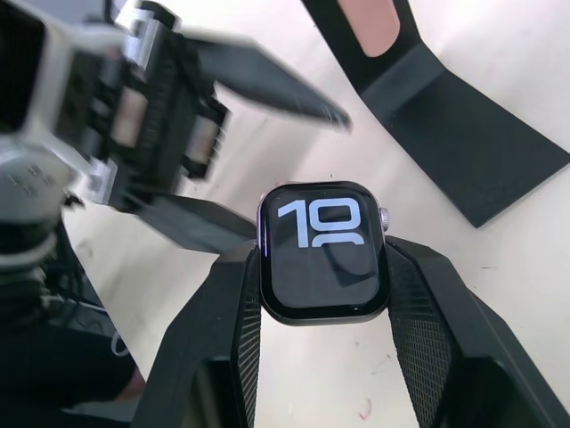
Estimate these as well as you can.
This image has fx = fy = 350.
**What's the as-the-crow-flies distance from point 272,246 to point 26,248? Measure in inches. Reply in plain English.**
The vector from point 272,246 to point 26,248 has a length of 8.9 inches.

**Can you tell me whether point 447,142 or point 272,246 is closer to the camera? Reply in plain English.**
Between point 447,142 and point 272,246, the lens is nearest to point 272,246.

**Say the depth of point 424,397. Measure in inches. Reply in plain English.**
From the viewpoint of this photo, point 424,397 is 2.8 inches away.

**Work out how far point 196,309 is from the camera's viewpoint. Measure in inches. Reply in plain English.**
Point 196,309 is at a depth of 2.6 inches.

**distance camera point 541,142
Measure in inches. Reply in plain English.**
Along the camera's viewing axis, point 541,142 is 7.2 inches out.

**How far do you reckon point 435,341 is from point 541,142? Measure in inches. Reply in plain English.**
Point 435,341 and point 541,142 sit about 6.8 inches from each other.

